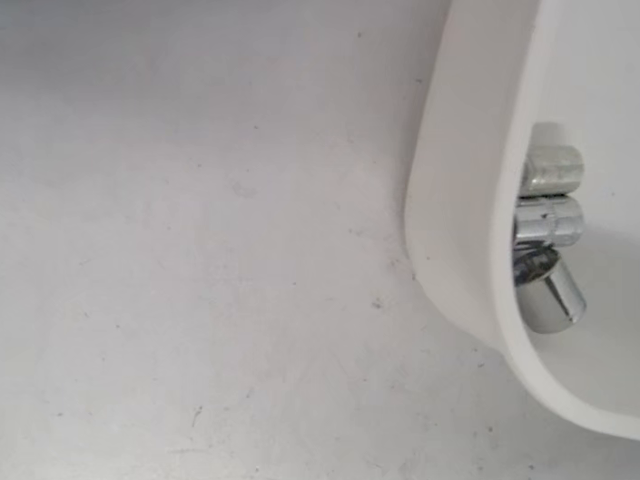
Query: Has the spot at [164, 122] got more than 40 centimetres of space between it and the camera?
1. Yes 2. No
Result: 2.
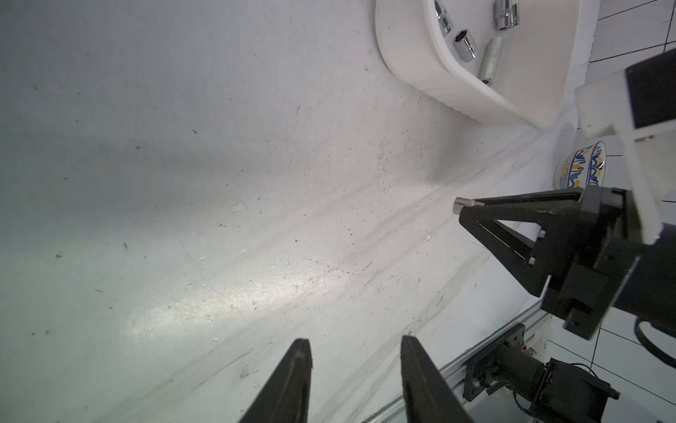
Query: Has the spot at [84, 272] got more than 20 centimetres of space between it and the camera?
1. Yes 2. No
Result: 2.
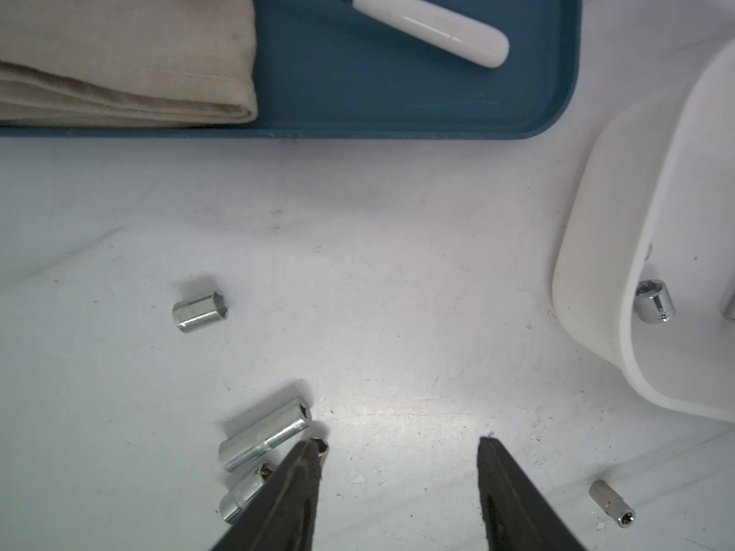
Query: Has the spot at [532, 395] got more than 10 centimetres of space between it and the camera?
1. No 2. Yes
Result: 2.
